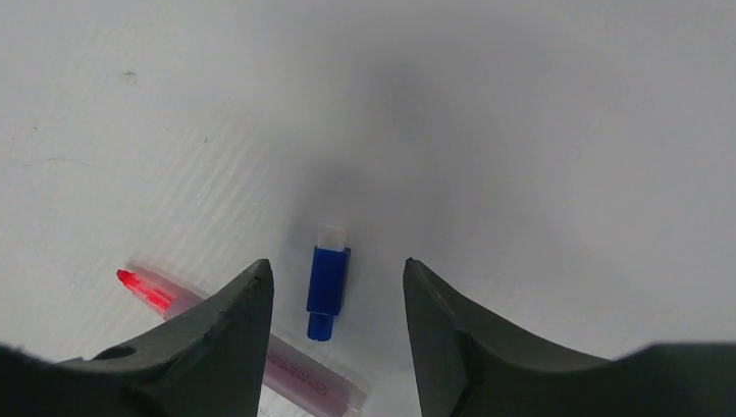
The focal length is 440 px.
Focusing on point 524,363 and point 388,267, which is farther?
point 388,267

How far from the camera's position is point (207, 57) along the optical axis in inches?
6.22

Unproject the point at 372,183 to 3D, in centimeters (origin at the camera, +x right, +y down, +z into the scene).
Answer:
(0.1, -0.9, 15.7)

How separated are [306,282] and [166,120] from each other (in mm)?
80

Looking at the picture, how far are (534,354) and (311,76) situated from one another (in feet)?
0.395

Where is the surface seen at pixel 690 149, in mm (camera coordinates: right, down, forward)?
(107, -20, 151)

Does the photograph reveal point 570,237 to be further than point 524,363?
Yes

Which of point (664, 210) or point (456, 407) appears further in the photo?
point (664, 210)

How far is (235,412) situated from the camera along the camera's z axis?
0.090 meters

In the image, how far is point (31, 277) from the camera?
16.6cm

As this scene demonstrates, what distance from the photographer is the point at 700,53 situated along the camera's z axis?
0.149 m

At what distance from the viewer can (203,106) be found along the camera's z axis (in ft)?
0.522

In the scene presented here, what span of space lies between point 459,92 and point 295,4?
2.59 inches

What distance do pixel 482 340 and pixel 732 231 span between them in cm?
12.5

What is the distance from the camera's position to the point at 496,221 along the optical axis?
0.511ft

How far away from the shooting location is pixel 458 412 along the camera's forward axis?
0.255 feet

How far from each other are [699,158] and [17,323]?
259mm

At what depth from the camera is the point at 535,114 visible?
153 millimetres

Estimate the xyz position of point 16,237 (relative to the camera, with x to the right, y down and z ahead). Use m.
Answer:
(-0.140, 0.011, 0.166)

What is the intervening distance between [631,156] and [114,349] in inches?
6.28

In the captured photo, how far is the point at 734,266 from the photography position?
0.152 m
